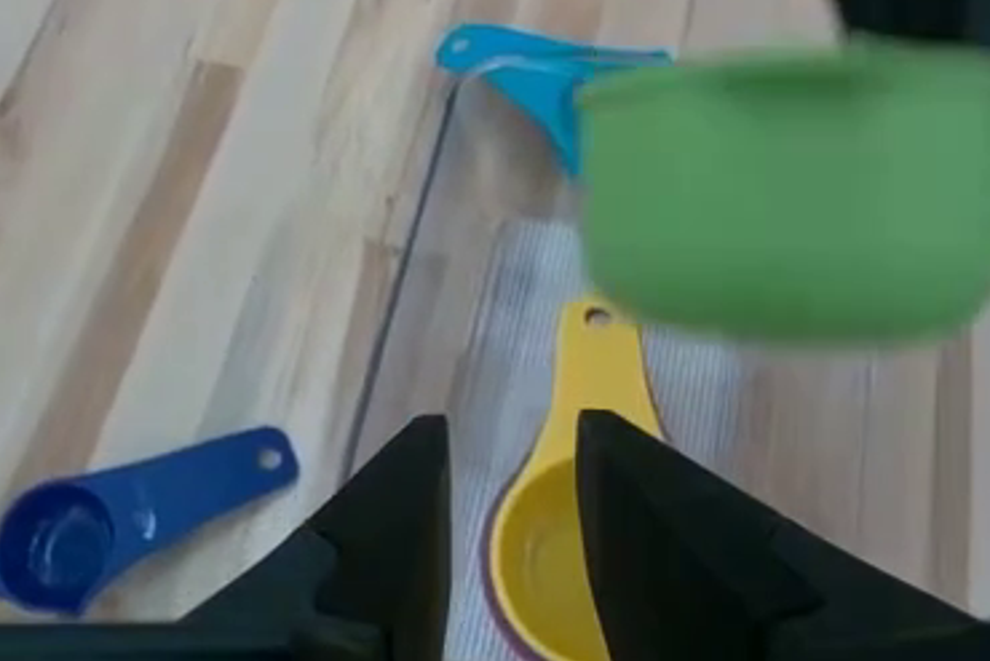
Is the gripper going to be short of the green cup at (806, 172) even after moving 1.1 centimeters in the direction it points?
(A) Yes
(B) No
A
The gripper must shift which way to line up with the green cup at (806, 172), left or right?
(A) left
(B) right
B
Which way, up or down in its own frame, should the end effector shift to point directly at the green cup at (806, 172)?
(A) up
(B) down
A
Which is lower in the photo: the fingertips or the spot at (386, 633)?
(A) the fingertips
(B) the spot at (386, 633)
B
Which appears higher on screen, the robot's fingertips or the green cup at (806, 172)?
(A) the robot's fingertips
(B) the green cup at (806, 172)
B
